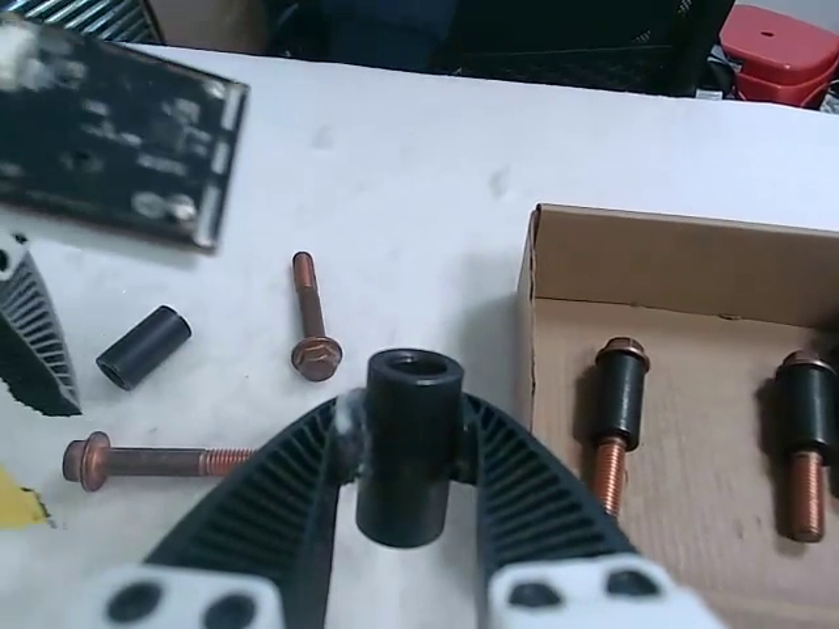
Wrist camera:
gripper opening for the loose sleeve seen at (146, 343) ... 1.8 cm
the upright sleeve seen at (409, 473) width (real) ... 2.0 cm
the upright sleeve seen at (409, 473) real-world length ... 4.1 cm
real distance the upright sleeve seen at (409, 473) to the loose sleeve seen at (146, 343) ... 16.5 cm
